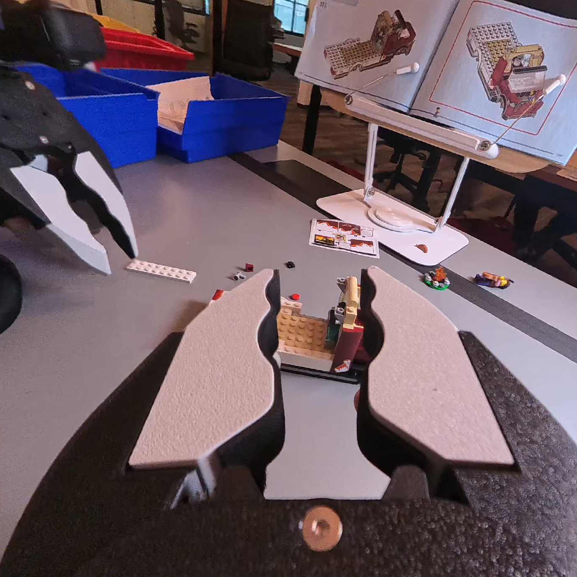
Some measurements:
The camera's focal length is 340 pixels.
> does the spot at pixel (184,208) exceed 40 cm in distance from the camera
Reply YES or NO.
YES
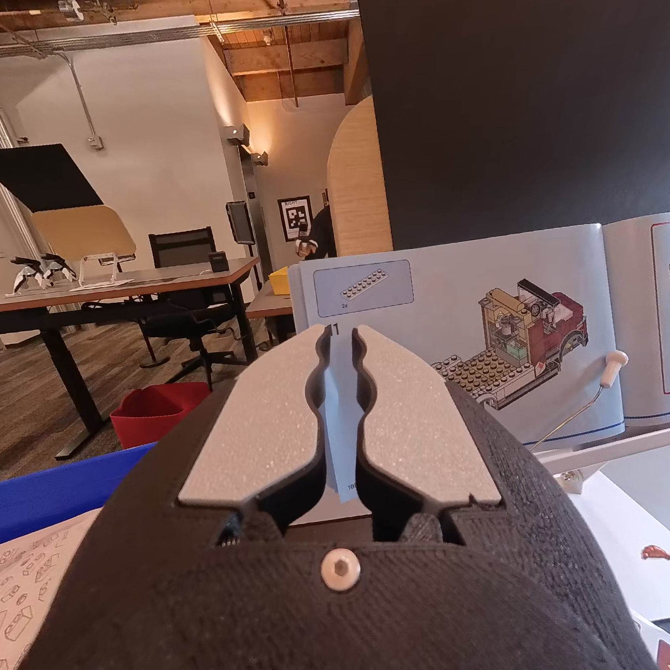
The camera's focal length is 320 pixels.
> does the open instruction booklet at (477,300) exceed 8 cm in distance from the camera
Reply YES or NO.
YES
